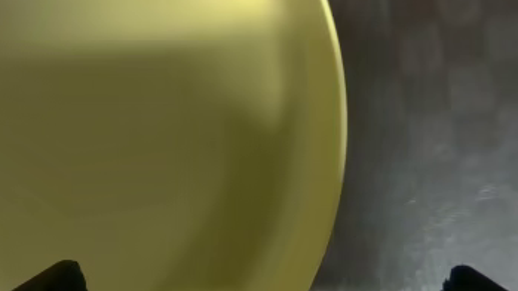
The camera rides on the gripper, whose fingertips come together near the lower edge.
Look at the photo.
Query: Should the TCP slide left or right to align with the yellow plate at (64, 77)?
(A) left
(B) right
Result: A
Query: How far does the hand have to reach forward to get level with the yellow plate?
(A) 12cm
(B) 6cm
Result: B
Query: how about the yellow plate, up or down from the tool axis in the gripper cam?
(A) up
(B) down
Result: A
